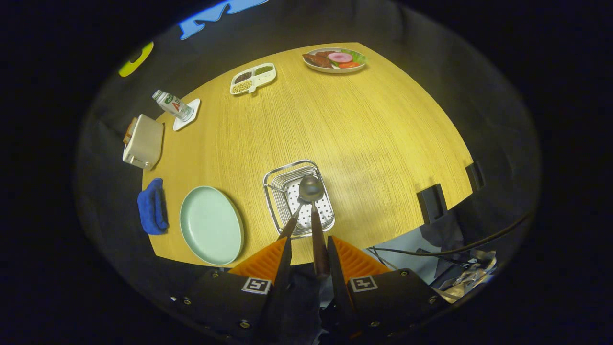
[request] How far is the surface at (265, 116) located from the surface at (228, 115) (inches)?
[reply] 5.3
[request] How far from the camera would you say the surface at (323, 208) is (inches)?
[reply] 10.6
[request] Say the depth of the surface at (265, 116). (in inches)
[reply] 13.6
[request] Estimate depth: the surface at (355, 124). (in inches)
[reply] 12.0
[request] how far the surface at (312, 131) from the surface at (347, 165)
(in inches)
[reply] 4.4
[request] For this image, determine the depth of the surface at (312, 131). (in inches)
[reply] 12.4
